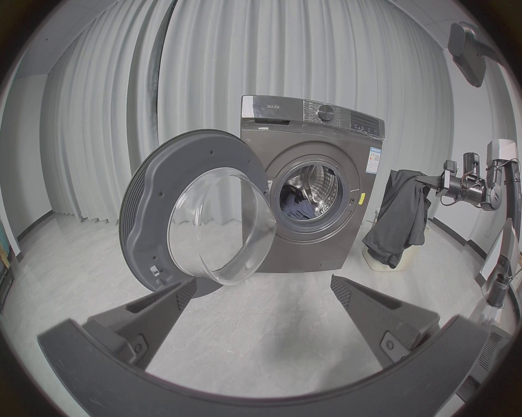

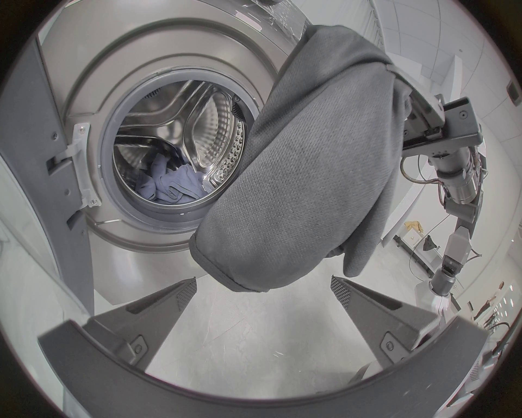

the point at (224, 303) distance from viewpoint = 46.5cm
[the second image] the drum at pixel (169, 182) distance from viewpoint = 35.8cm
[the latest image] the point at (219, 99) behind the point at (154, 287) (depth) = 6.8cm
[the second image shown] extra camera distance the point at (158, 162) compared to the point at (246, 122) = 9.9cm
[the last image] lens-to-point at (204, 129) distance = 46.0cm
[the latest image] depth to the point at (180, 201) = 39.8cm
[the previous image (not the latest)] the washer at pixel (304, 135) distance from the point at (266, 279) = 71.9cm
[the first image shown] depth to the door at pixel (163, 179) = 20.6cm
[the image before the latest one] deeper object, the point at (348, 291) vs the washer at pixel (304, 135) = The washer at pixel (304, 135)
